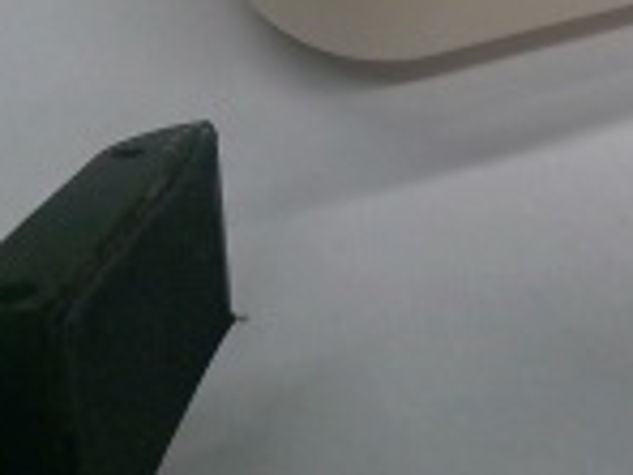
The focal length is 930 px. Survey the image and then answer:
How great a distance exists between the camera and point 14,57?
145mm

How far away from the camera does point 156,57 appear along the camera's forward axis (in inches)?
5.72

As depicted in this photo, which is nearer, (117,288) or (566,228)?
(117,288)

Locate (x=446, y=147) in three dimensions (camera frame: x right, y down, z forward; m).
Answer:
(0.020, -0.013, 0.136)

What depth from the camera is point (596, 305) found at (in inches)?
4.84

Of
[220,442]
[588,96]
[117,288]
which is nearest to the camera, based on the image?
[117,288]

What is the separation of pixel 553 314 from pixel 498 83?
1.56 inches

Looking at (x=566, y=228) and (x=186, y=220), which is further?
(x=566, y=228)

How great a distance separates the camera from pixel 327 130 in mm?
138

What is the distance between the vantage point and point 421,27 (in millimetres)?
127

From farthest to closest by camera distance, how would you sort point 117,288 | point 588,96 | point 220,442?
point 588,96 > point 220,442 > point 117,288

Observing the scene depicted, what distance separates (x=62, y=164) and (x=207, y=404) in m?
0.041

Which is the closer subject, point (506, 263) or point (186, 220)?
point (186, 220)

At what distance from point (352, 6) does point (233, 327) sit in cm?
4.5

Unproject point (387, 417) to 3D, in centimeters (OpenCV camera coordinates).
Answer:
(0.9, 2.2, 11.7)

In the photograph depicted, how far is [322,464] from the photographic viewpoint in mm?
114

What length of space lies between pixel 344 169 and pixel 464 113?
2.1 centimetres

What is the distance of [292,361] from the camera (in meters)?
0.120

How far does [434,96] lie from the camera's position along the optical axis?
0.462ft

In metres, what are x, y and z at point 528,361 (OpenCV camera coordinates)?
(0.028, 0.016, 0.119)

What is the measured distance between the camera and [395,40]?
129mm

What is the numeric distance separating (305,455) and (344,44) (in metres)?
0.055
